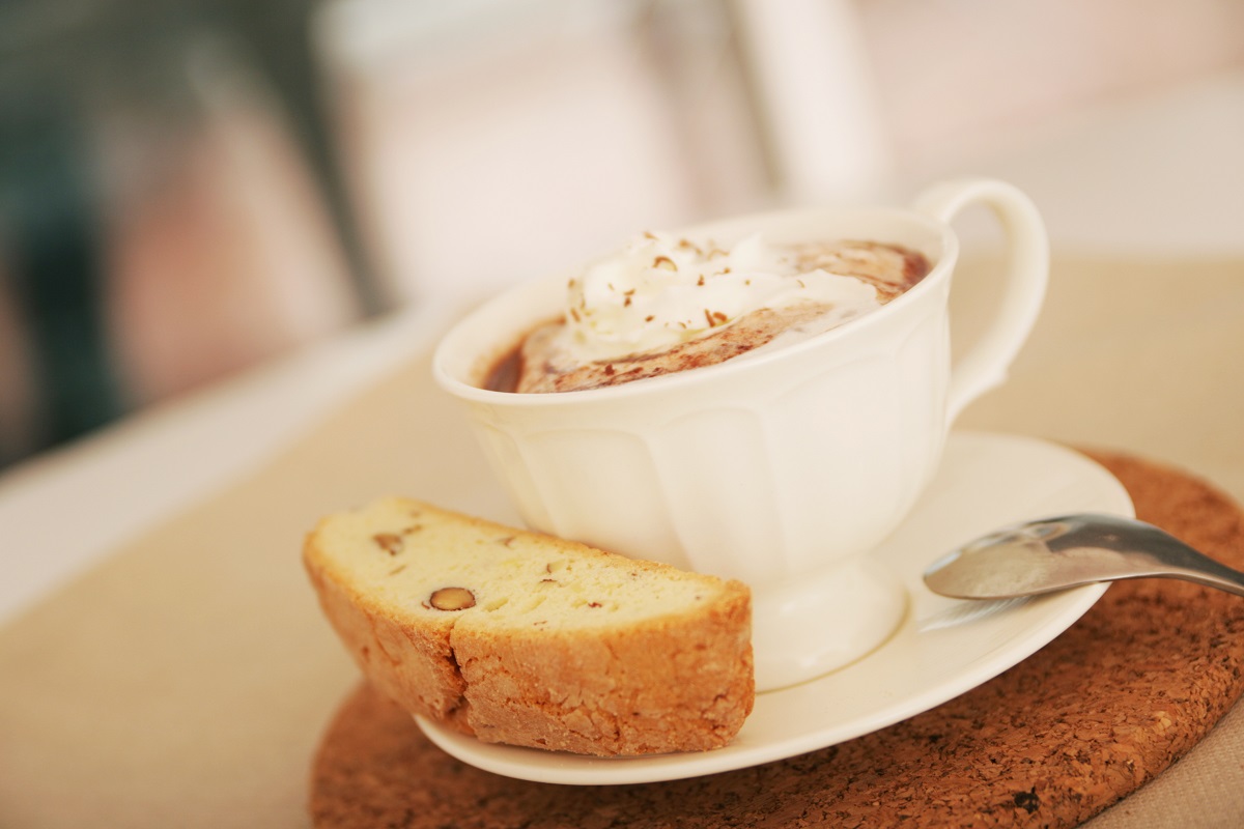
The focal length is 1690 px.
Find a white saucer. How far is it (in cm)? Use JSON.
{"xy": [919, 641], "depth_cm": 31.7}
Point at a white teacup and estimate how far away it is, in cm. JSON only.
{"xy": [763, 432], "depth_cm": 30.0}
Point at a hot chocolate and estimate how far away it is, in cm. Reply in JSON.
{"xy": [699, 309], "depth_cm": 32.2}
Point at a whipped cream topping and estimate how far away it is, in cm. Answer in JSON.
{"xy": [691, 294], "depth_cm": 32.5}
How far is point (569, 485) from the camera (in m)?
0.32
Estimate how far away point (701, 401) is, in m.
0.29
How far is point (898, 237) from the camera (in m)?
0.35
